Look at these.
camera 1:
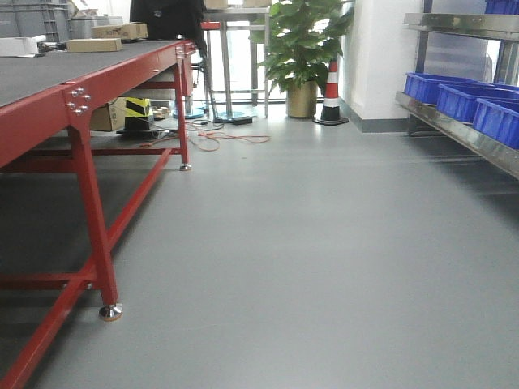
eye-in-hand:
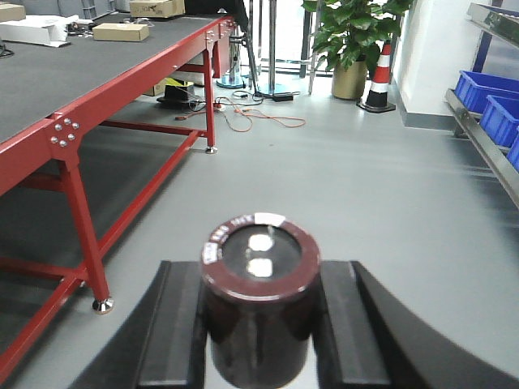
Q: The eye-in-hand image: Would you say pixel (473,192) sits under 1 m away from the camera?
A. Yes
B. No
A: B
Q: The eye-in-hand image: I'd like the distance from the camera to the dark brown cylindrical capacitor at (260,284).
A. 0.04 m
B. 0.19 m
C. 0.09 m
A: C
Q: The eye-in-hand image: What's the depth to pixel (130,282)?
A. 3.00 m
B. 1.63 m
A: B
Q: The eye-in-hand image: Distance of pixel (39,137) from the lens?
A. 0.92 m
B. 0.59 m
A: A
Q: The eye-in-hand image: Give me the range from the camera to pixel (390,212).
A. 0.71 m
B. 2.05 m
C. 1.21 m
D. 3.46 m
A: B
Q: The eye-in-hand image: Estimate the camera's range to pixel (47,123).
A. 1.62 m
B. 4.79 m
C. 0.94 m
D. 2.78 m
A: C
